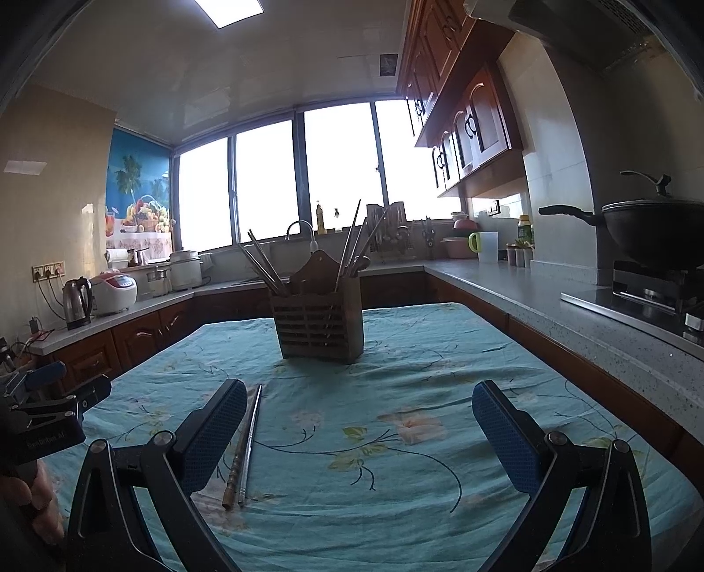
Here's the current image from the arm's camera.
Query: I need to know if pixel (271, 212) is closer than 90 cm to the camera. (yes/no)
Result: No.
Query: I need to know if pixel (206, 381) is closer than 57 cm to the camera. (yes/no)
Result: Yes.
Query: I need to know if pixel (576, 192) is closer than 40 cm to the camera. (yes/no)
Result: No.
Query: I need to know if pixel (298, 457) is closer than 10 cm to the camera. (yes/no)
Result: No.
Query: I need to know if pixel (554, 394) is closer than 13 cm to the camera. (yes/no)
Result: No.
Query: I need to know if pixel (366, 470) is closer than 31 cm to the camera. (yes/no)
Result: Yes.
